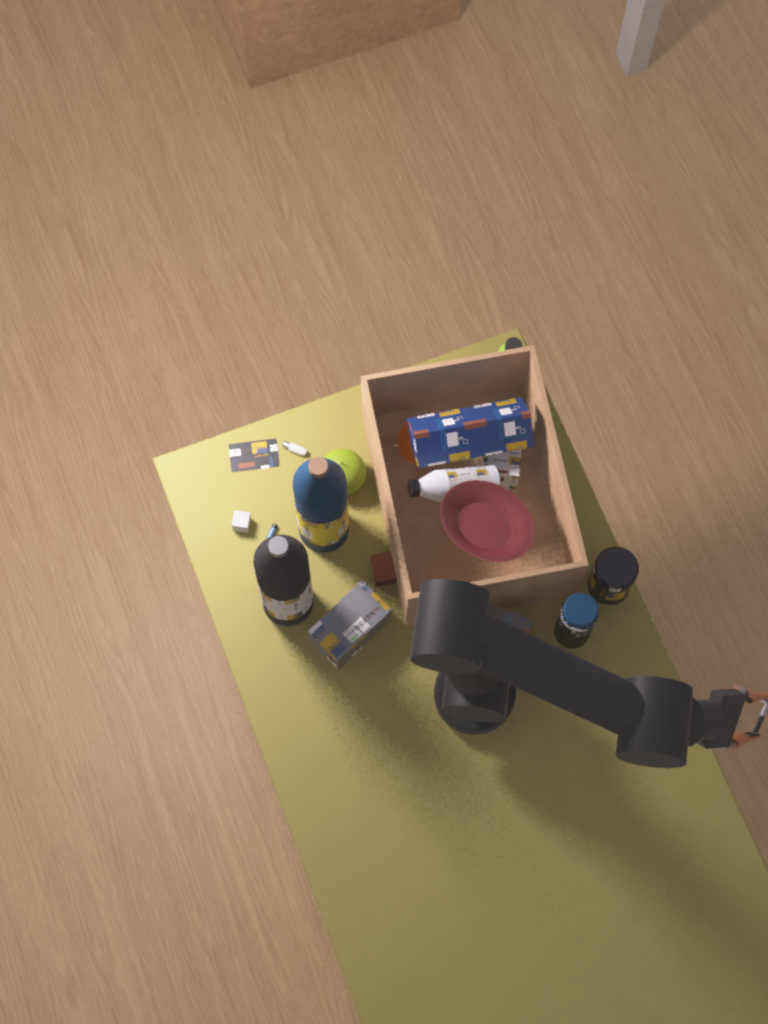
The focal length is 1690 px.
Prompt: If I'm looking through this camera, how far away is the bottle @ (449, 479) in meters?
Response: Its depth is about 2.82 m.

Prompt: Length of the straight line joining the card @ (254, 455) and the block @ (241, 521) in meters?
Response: Approximately 0.14 m.

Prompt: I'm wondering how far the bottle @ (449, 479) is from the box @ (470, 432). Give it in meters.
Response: Roughly 0.09 m.

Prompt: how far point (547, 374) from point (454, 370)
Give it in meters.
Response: approx 1.10 m

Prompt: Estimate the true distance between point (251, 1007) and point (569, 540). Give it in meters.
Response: Roughly 1.31 m.

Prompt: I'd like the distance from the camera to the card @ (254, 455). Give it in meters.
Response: Looks like 2.98 m.

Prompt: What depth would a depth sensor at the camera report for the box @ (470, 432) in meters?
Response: Approximately 2.83 m.

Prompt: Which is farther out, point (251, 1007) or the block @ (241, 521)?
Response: My answer is point (251, 1007).

